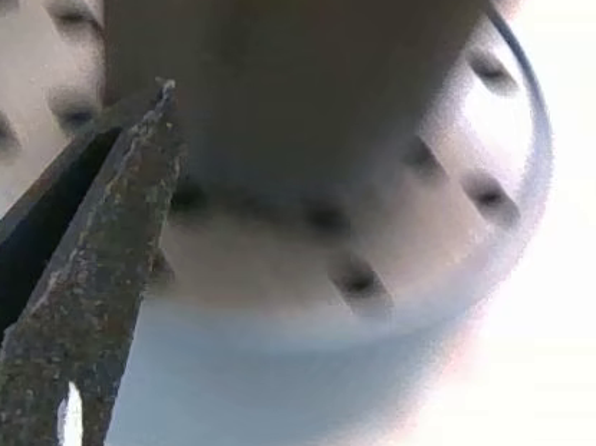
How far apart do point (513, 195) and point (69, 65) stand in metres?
0.09

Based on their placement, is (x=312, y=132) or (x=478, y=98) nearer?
(x=312, y=132)

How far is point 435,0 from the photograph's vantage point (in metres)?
0.13

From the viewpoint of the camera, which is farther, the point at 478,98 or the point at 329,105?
the point at 478,98

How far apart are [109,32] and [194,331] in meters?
0.05

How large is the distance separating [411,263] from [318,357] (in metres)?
0.02

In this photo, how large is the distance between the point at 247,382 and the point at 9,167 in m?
0.05

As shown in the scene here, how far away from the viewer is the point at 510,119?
0.19 meters

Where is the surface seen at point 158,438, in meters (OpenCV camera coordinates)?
(-0.025, 0.040, 0.185)

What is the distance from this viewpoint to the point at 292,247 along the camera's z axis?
0.17 m

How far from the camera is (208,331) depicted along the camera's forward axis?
157 mm

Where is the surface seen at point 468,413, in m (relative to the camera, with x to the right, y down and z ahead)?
(0.039, 0.043, 0.212)

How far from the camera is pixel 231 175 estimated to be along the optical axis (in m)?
0.17

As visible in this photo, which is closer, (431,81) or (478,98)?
(431,81)

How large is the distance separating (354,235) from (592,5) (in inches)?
8.06

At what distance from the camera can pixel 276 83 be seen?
0.14 meters

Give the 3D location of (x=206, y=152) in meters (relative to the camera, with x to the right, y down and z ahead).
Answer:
(-0.015, -0.012, 0.161)

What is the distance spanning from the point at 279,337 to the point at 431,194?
4.1 centimetres

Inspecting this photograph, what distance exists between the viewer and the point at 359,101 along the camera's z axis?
0.480ft

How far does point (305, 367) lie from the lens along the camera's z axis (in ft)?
0.55

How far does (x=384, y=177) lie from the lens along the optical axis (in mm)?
174
